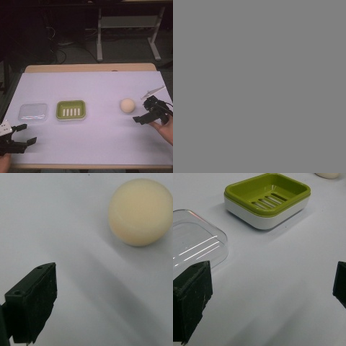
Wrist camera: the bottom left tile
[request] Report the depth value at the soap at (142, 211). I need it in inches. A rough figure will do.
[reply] Approximately 6 in.
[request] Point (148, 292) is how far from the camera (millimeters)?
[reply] Around 152 mm.
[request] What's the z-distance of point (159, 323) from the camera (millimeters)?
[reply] It's 144 mm away.
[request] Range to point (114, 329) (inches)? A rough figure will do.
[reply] Somewhere near 6 in.
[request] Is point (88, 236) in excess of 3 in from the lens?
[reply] Yes
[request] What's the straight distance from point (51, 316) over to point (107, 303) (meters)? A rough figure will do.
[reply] Roughly 0.06 m in a straight line.
